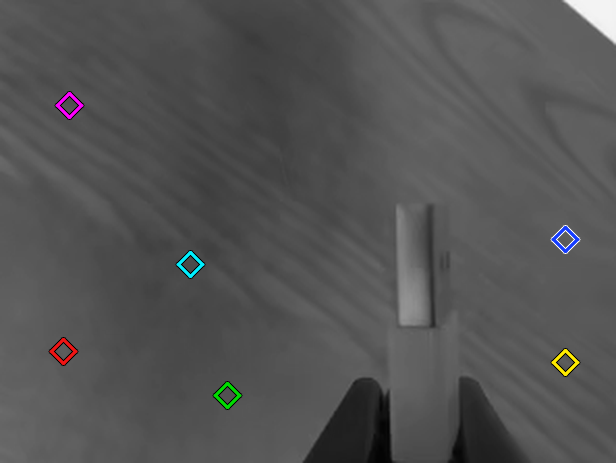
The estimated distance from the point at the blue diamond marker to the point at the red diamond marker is 34.8 centimeters.
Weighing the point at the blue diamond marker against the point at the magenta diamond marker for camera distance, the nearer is the point at the magenta diamond marker.
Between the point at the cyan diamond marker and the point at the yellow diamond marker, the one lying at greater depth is the point at the yellow diamond marker.
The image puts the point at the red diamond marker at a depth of 36.6 centimeters.
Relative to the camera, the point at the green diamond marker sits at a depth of 39.1 centimeters.
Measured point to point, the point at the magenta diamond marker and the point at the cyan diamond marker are 10.8 centimeters apart.
